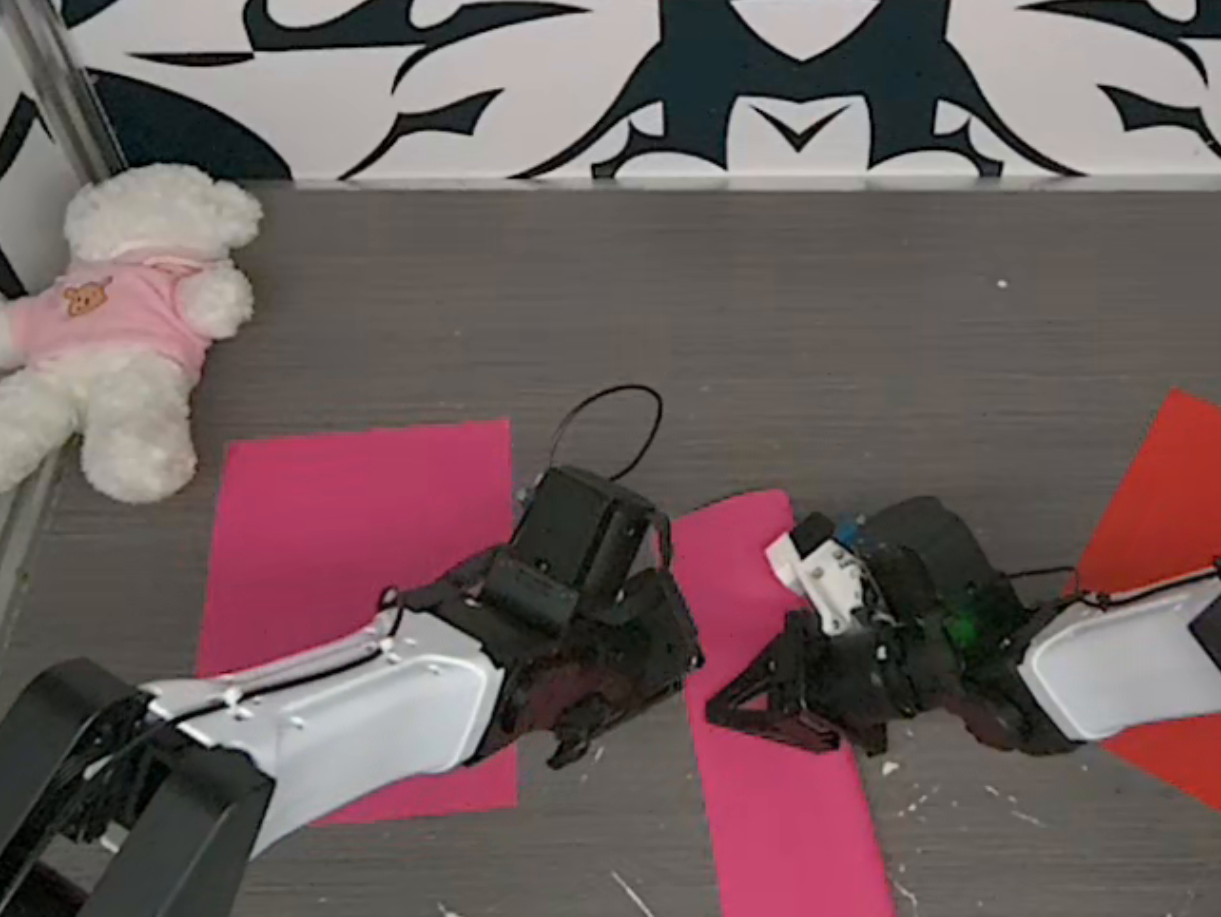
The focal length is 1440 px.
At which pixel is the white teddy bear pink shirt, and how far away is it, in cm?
(107, 360), 101.5 cm
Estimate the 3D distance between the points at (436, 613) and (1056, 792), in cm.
44.2
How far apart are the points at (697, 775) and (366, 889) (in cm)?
21.0
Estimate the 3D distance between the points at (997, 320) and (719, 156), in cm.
28.5
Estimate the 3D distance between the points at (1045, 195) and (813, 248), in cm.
20.8
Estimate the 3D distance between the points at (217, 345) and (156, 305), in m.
0.051
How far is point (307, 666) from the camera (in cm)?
56.8
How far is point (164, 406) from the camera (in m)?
0.990
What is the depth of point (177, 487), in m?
0.961
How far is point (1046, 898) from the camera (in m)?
0.858
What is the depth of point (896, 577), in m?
0.806
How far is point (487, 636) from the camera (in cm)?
66.8
